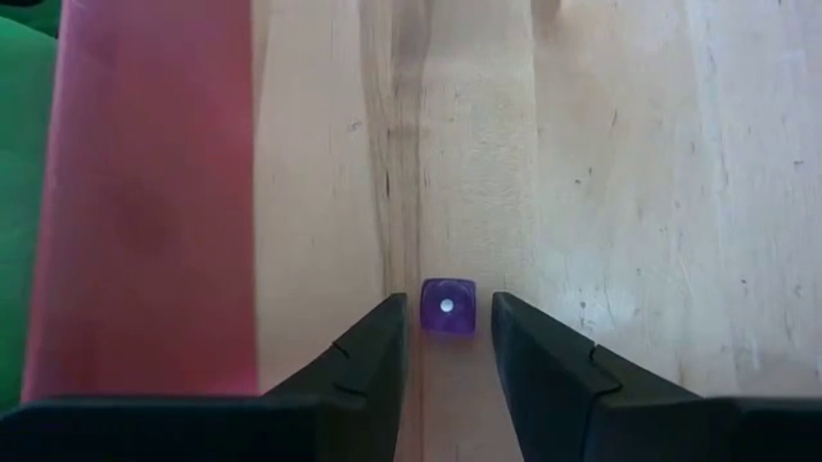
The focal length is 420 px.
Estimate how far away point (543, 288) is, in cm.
10.9
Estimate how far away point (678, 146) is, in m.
0.111
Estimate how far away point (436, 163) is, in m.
0.121
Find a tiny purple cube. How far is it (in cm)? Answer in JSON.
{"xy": [450, 294], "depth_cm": 10.9}
